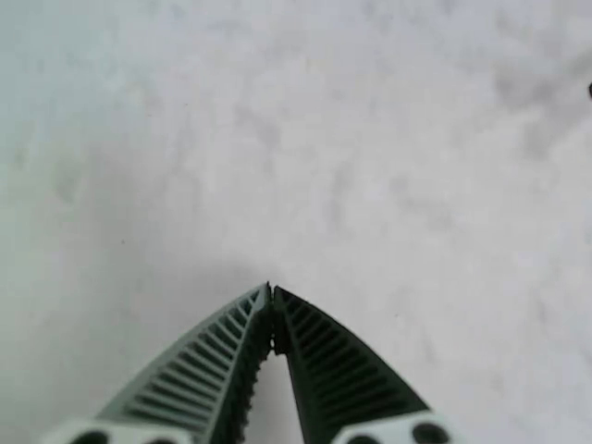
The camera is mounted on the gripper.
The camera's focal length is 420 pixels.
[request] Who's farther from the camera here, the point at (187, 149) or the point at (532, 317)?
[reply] the point at (187, 149)
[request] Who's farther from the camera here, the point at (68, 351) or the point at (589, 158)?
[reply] the point at (68, 351)
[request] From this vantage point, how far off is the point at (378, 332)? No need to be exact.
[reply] ~13 cm
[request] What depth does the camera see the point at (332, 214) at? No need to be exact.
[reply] ~13 cm
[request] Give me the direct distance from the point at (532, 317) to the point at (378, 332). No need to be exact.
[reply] ~4 cm
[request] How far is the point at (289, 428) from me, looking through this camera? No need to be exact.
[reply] ~13 cm
